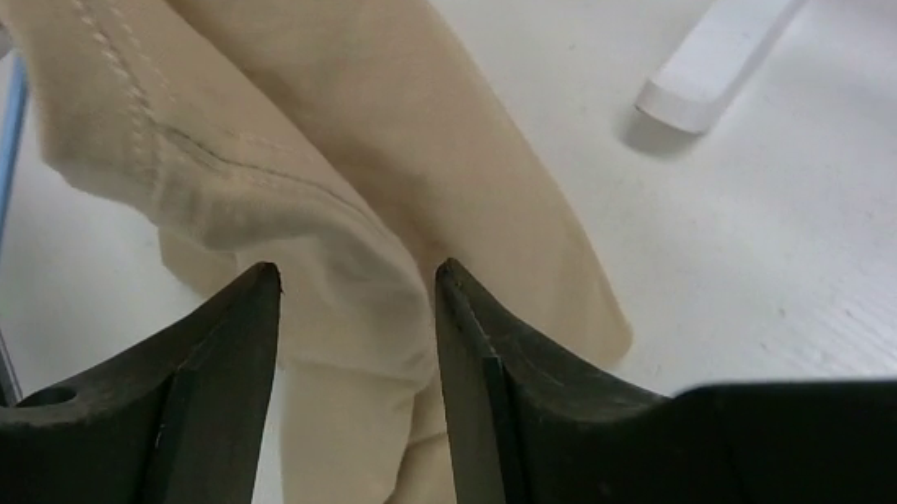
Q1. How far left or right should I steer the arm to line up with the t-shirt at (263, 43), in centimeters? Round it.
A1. 2 centimeters to the left, approximately.

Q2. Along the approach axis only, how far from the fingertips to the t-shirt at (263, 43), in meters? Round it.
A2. The t-shirt at (263, 43): 0.04 meters.

